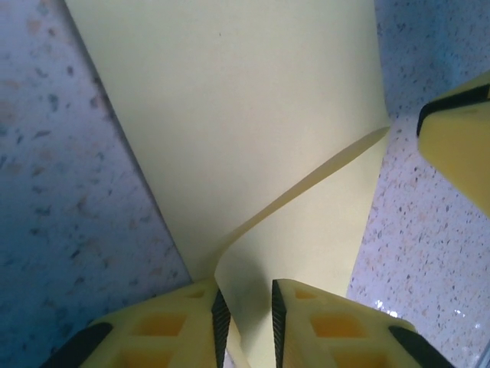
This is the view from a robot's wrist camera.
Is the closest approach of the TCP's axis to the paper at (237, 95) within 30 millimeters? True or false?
False.
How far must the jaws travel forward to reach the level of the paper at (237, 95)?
I'd say 0.022 meters.
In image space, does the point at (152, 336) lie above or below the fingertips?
In the image, the point at (152, 336) is below the fingertips.
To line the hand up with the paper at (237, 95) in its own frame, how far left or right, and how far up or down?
Shift 0.004 meters to the left and 0.056 meters up.
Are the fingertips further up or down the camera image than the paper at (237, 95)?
The fingertips are further down in the camera image.
